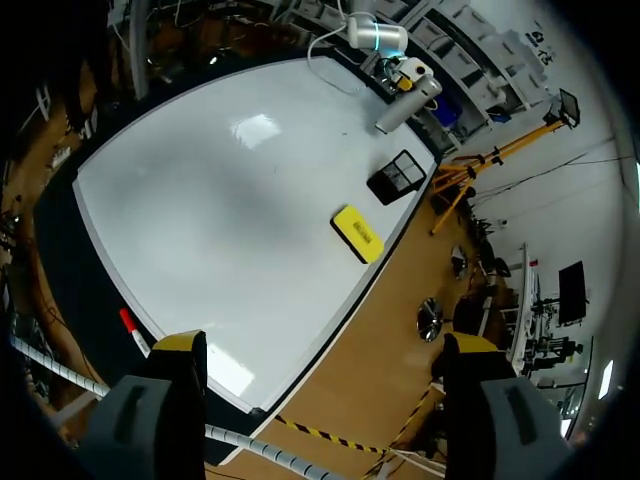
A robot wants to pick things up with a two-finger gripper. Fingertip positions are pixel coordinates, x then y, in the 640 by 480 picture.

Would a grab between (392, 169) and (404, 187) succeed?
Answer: No

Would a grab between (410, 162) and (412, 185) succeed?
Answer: No

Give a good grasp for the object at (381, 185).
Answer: [[386, 160], [410, 196]]

